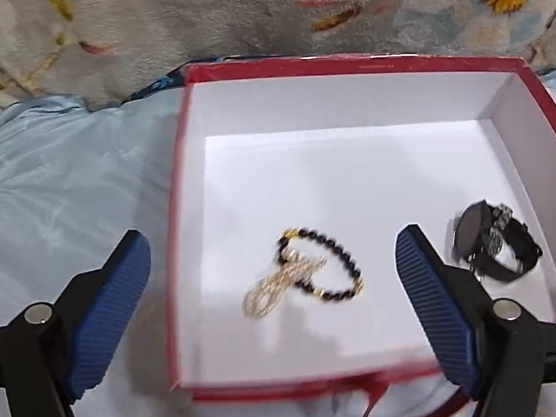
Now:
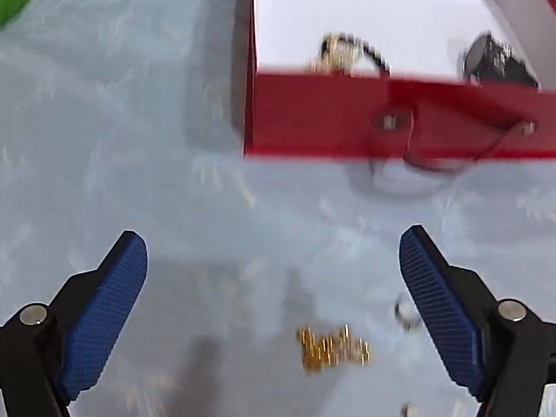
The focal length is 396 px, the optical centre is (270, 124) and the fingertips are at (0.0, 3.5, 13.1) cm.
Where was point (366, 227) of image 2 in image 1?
out of view
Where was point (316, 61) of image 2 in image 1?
[270, 278]
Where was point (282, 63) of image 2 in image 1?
[232, 279]
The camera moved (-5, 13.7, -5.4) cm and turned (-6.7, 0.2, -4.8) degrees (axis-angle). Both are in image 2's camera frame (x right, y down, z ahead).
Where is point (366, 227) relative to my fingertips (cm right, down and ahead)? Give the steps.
In image 1: out of view, so can't triangulate
Depth ~ 26.0 cm
Right of the camera ~ 6.7 cm
Down from the camera ~ 7.1 cm
From the fingertips = (right, down, depth) - fingertips = (6.7, 7.1, 26.0) - (0.0, 3.5, 13.1) = (6.7, 3.6, 12.9) cm
Would the fingertips close on that exact spot? no
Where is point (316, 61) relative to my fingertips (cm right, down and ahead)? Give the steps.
In image 1: (270, 278)
Lens distortion: small
Corrected for the turn = (270, 278) rotated by (6.7, -0.2, 4.8) degrees = (258, 226)
Parallax in y = 226 - 61 = 165 px
Pixels from centre = 226 - 124 = 102 px
Depth = (focal length * move down - pixels from centre * move ahead) / parallax = (396 * 13.7 - 102 * (-5.4)) / 165 = (5425.2 - (-550.8)) / 165 = 5976 / 165 = 36.2 cm
Right of the camera = (x - centre x) * depth / focal length = (316 - 270) * 36.2 / 396 = 4.2 cm
Down from the camera = (y - centre y) * depth / focal length = (61 - 124) * 36.2 / 396 = -5.8 cm
From the fingertips = (right, down, depth) - fingertips = (4.2, -5.8, 36.2) - (0.0, 3.5, 13.1) = (4.2, -9.3, 23.1) cm
Would the fingertips close on that exact spot? no
